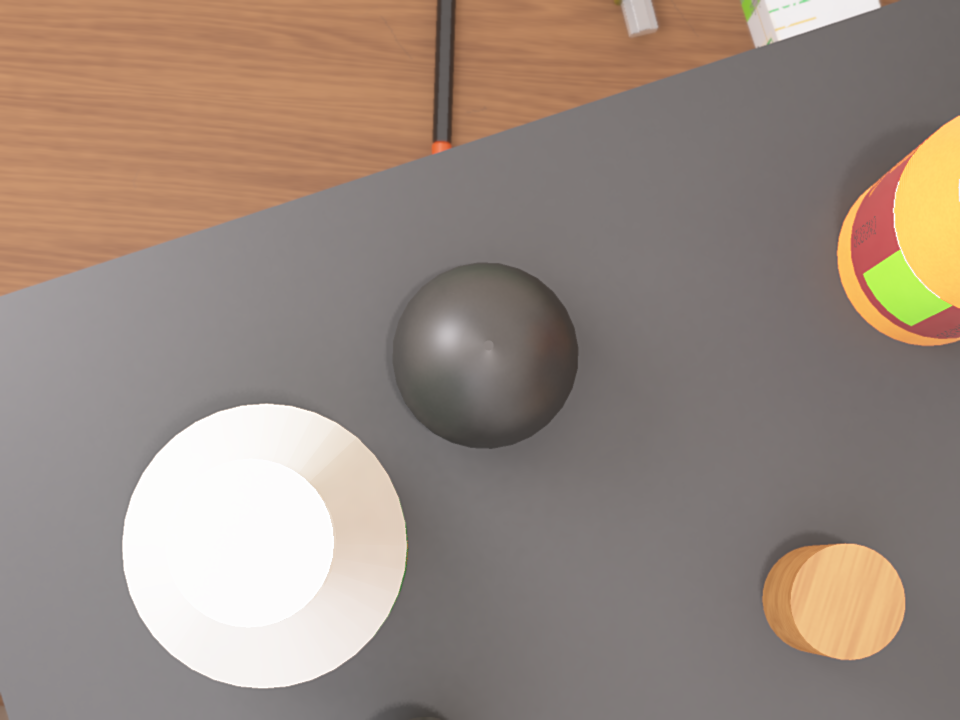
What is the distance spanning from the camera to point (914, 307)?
17.83 inches

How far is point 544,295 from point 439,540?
0.223 ft

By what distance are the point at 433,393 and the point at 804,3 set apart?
1.391ft

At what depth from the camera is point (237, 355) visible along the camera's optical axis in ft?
1.60

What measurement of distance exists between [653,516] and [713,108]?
3.97 inches

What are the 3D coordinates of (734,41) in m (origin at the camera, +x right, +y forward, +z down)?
(0.108, 0.861, -0.135)

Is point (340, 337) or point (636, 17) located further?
point (636, 17)

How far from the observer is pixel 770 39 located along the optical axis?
2.728ft

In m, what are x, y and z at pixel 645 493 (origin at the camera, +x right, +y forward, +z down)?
(0.040, 0.486, 0.032)

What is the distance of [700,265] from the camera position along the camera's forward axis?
1.615 ft

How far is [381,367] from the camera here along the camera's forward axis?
48.7 cm

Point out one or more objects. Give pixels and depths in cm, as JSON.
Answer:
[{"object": "bottle", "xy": [265, 546], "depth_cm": 36.2}]

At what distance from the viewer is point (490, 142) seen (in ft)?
1.62

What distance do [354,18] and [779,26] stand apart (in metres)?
0.18

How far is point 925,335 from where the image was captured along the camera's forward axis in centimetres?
47.5

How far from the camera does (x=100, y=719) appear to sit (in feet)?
1.56

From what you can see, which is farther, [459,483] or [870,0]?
[870,0]
